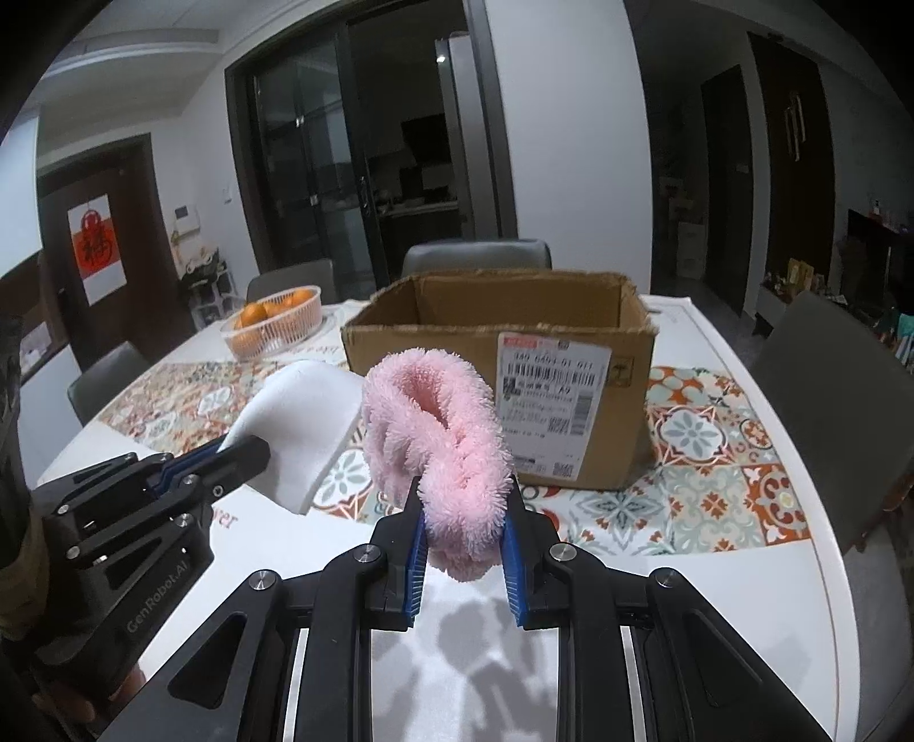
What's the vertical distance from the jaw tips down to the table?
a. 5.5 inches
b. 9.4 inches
a.

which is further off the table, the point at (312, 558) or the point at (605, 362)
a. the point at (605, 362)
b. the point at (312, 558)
a.

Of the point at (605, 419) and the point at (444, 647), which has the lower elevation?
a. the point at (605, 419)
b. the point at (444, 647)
b.

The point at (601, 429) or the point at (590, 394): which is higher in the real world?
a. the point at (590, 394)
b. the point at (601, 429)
a.

